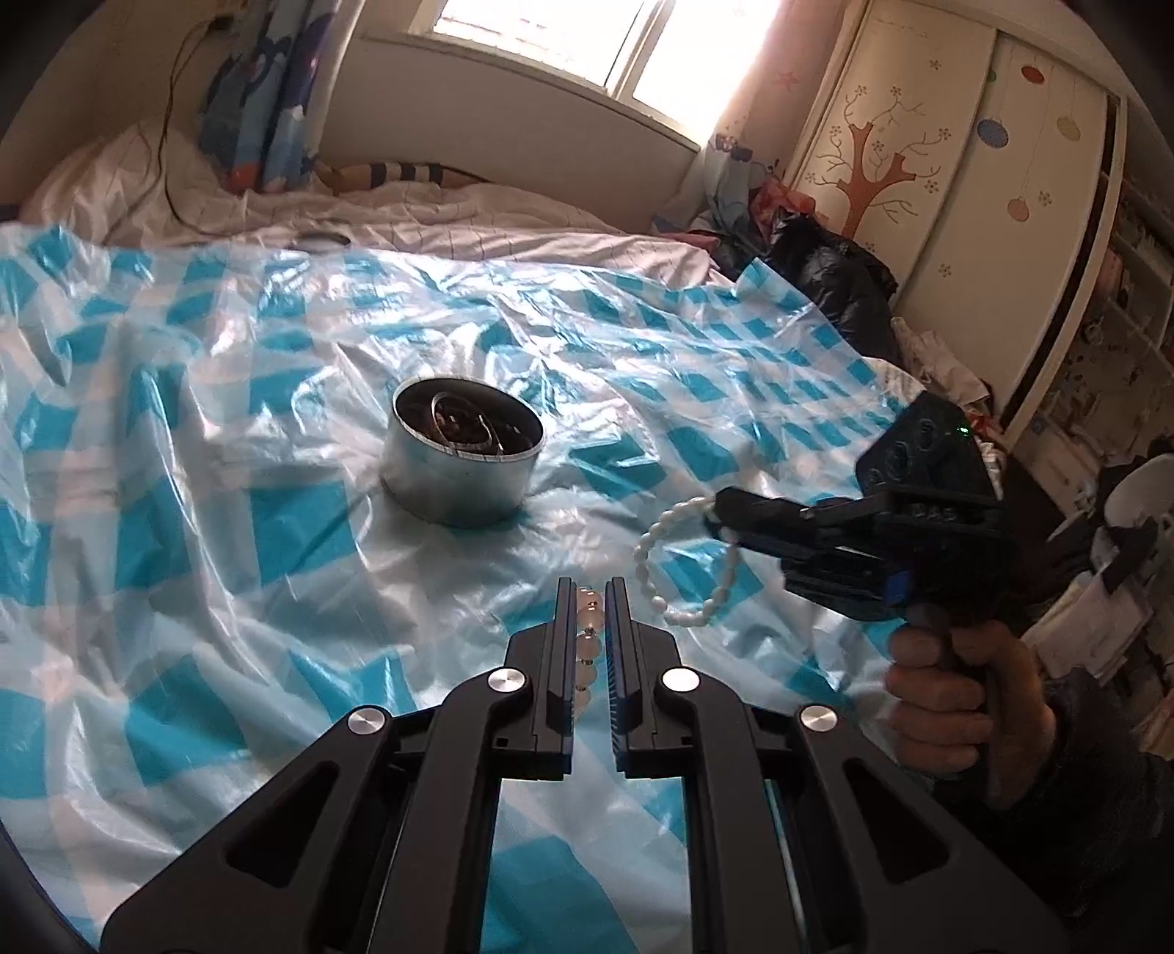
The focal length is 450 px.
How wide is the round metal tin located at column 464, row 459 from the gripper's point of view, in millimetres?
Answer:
86 mm
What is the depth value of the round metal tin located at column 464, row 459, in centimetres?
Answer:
23 cm
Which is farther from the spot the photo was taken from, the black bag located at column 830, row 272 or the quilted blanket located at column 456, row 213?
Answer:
the black bag
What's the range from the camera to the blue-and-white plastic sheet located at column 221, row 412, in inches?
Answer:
8 in
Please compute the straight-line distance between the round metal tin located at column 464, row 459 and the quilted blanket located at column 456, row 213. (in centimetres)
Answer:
78 cm
